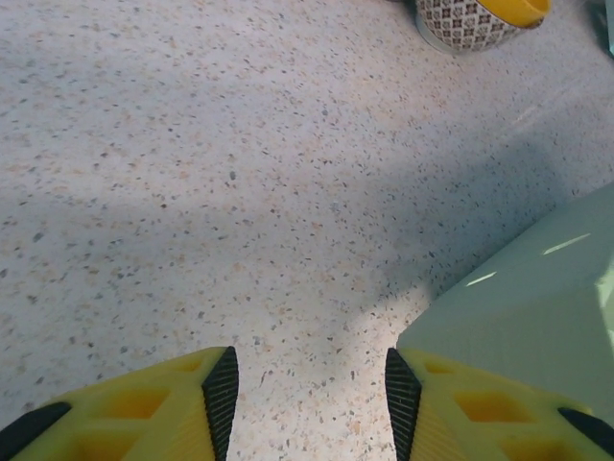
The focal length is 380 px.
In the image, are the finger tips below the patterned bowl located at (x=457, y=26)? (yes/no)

yes

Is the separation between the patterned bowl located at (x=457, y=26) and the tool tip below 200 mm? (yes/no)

no

